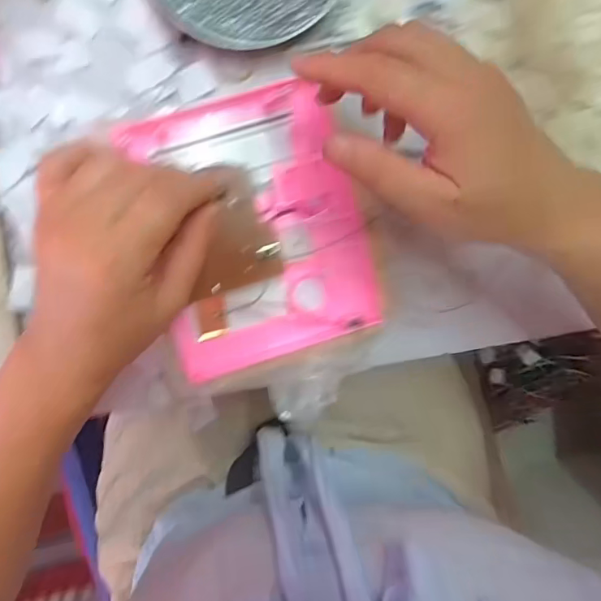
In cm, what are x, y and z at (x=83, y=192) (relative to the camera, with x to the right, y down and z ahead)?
(-10.4, -5.2, 21.0)

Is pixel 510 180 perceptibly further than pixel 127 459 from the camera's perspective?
No

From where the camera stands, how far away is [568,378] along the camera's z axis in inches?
32.27

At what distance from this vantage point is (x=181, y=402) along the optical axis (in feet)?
1.250

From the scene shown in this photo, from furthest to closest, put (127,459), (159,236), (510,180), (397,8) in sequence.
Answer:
(127,459) → (397,8) → (510,180) → (159,236)

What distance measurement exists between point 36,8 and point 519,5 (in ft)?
1.080

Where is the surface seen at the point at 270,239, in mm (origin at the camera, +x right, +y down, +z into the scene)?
(-21, -38, 296)

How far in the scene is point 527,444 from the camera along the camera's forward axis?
91.2 centimetres

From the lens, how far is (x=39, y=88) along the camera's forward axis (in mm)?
294

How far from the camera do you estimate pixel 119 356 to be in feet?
0.748

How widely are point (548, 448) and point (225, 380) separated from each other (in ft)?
2.570

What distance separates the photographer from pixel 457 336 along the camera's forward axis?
38.2 centimetres

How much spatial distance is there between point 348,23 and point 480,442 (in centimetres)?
39.7

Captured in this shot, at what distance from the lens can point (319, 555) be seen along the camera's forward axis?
0.861ft

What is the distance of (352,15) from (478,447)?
402 millimetres

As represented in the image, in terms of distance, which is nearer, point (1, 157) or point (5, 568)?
point (5, 568)

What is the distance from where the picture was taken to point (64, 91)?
0.299 m

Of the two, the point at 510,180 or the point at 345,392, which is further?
the point at 345,392

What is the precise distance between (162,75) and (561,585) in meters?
0.365

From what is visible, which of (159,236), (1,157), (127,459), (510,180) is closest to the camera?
(159,236)

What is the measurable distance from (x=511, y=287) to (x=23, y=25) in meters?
0.391

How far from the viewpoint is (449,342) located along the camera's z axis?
381 mm

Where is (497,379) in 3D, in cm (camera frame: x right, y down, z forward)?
(28.6, 11.8, 79.4)
